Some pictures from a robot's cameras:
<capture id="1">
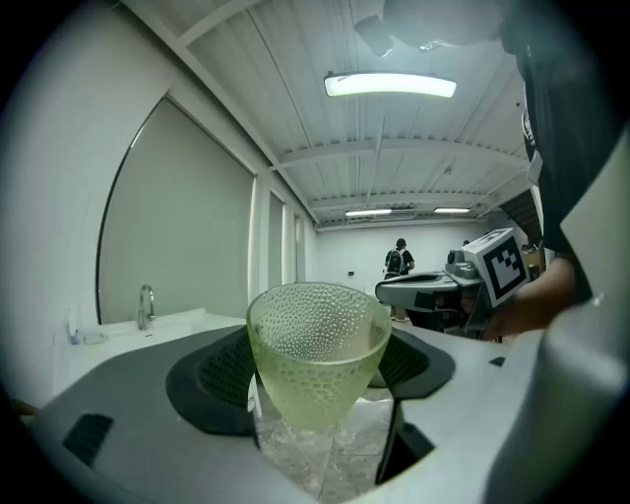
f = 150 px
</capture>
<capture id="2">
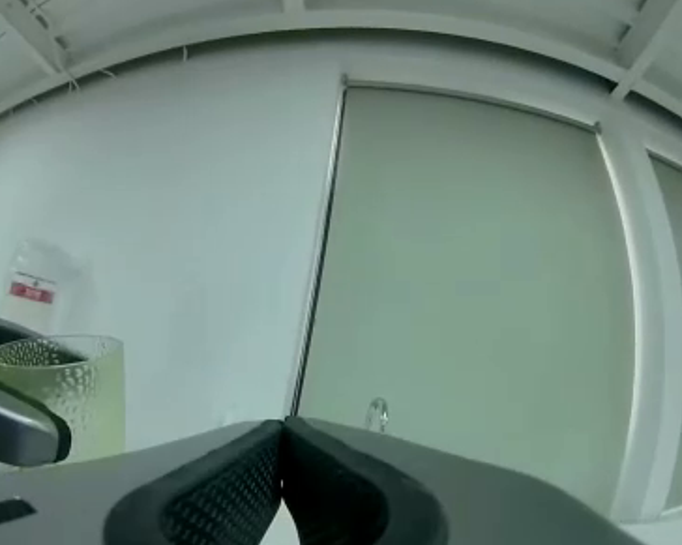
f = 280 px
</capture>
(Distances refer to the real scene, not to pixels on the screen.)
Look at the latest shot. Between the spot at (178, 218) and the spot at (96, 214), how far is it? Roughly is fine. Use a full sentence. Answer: From the spot at (96, 214) to the spot at (178, 218) it is 51 centimetres.
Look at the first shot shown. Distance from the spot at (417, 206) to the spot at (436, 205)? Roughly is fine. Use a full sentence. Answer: The spot at (417, 206) lies at a distance from the spot at (436, 205) of about 62 centimetres.
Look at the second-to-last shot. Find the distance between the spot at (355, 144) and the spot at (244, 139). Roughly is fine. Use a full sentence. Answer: The estimated distance from the spot at (244, 139) to the spot at (355, 144) is 153 centimetres.
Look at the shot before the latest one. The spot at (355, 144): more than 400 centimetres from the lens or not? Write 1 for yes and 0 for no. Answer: 0
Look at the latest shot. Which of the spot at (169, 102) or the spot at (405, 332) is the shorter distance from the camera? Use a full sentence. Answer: Between the spot at (405, 332) and the spot at (169, 102), the nearer to the camera turns out to be the spot at (405, 332).
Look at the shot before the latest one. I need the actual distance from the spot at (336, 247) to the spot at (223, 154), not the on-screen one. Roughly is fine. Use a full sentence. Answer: The estimated distance from the spot at (223, 154) to the spot at (336, 247) is 386 centimetres.
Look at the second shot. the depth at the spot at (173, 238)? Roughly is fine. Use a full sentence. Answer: The camera sees the spot at (173, 238) at a depth of 100 centimetres.
